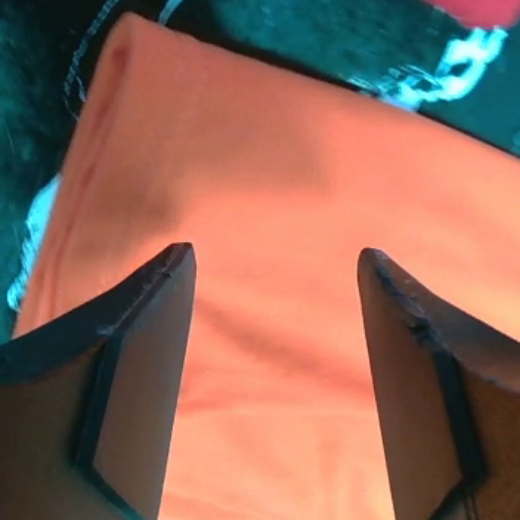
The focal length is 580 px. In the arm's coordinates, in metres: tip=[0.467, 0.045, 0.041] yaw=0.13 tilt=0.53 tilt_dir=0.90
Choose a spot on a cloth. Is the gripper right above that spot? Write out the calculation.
Cloth: at (237, 155)
Where the gripper would land: (242, 209)
Gap right in the picture ≈ -0.002 m
Gap up in the picture ≈ 0.018 m
Picture right, in the arm's axes = (cos(yaw), sin(yaw)) = (cos(0.13), sin(0.13)) = (0.992, 0.130)
Picture up, in the arm's axes = (-sin(yaw), cos(yaw)) = (-0.130, 0.992)
Move = gap right * picture right + gap up * picture up = -0.002 * (0.992, 0.130) + 0.018 * (-0.130, 0.992) = (-0.004, 0.018) m
Target = tip + move = (0.467, 0.045) + (-0.004, 0.018) = (0.463, 0.063) m
Length of the move = sqrt((-0.004)^2 + 0.018^2) = 0.018 m
Lined up (within 0.02 m)? 0.018 < 0.02, so yes
